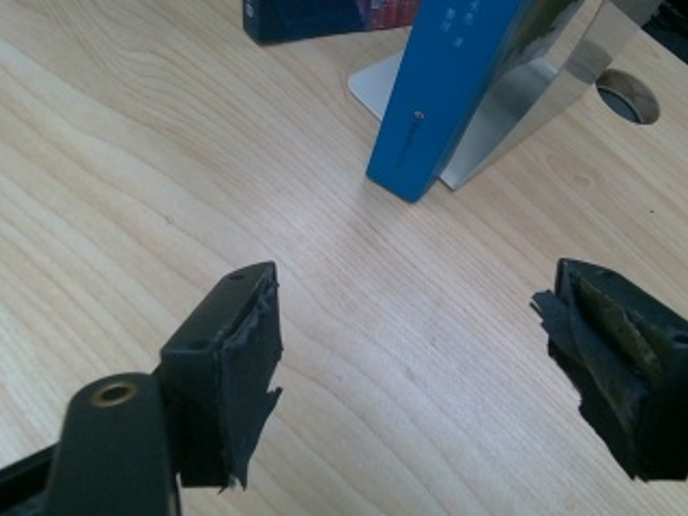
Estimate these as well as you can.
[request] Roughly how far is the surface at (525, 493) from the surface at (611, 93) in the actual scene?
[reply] About 25.8 centimeters.
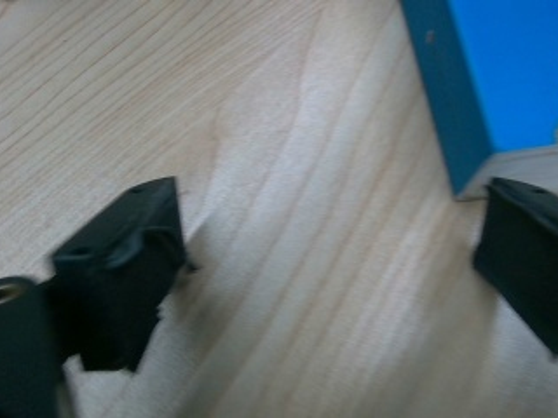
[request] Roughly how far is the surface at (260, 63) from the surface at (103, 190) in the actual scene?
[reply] About 6.4 centimeters.
